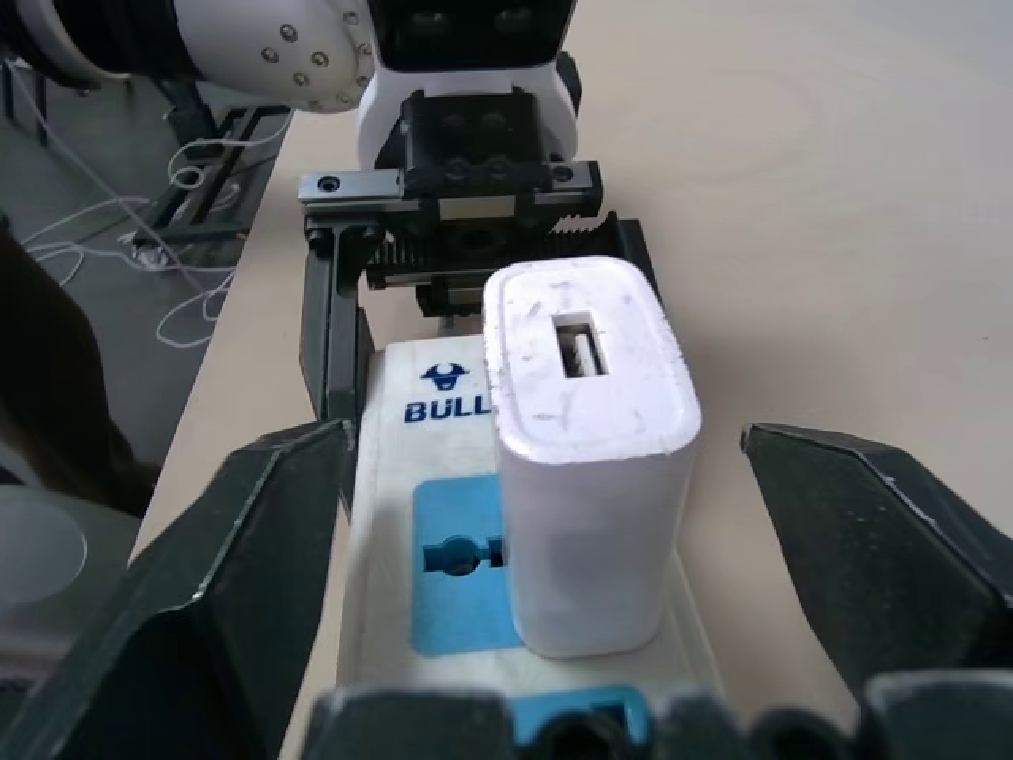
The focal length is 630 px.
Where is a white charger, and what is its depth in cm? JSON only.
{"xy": [594, 461], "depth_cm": 8.1}
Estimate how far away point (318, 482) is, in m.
0.087
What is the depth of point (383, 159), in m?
0.179
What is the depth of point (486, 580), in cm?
11.2
